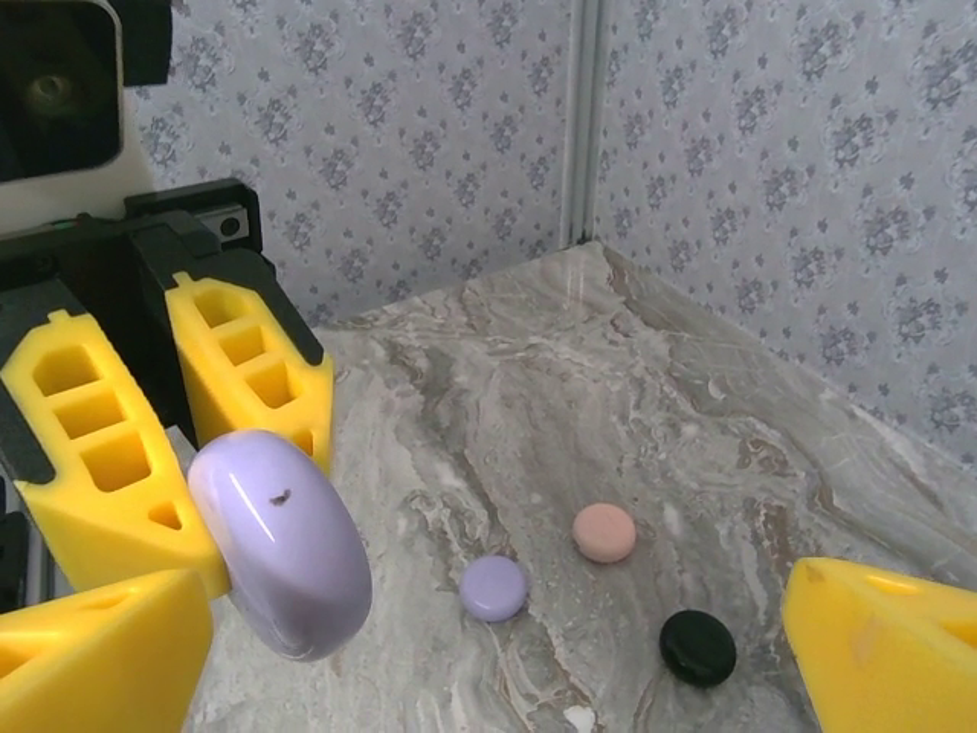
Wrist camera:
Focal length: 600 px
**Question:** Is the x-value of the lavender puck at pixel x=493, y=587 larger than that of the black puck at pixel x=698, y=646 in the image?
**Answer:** no

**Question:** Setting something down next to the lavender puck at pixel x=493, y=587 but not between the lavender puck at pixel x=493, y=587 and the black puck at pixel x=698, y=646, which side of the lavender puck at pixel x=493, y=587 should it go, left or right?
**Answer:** left

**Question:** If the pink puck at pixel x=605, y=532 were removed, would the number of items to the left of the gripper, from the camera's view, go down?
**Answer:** no

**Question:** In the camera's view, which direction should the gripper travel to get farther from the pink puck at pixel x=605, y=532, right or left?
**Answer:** left

